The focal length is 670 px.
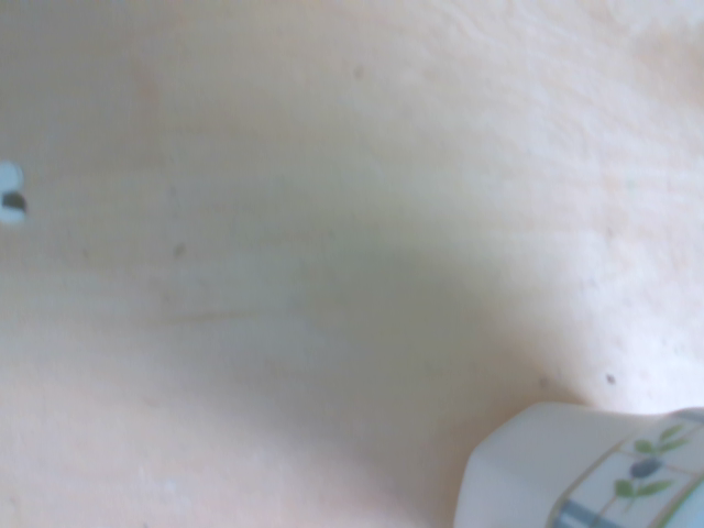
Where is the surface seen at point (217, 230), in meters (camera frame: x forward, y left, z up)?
(0.181, 0.037, 0.007)

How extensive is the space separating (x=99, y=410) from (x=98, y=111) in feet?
0.257

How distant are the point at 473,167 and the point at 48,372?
0.131 m

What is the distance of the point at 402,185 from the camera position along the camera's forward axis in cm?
19.4

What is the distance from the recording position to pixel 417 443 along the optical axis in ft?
0.646

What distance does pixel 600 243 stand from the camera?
0.207 metres

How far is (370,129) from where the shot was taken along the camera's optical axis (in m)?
0.191

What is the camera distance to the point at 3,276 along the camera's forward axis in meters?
0.172

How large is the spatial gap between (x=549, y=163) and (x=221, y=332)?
109mm

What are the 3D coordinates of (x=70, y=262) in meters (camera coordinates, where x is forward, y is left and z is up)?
(0.178, 0.075, -0.001)

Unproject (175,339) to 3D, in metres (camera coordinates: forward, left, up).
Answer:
(0.183, 0.049, -0.022)

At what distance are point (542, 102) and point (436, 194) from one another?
0.143 feet

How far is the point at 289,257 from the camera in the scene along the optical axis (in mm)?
186

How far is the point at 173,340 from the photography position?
0.601 ft

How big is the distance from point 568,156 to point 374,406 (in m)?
0.095

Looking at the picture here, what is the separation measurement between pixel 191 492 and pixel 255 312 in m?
0.052

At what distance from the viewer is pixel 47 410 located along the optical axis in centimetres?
17.6

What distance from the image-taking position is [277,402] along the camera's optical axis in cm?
18.5
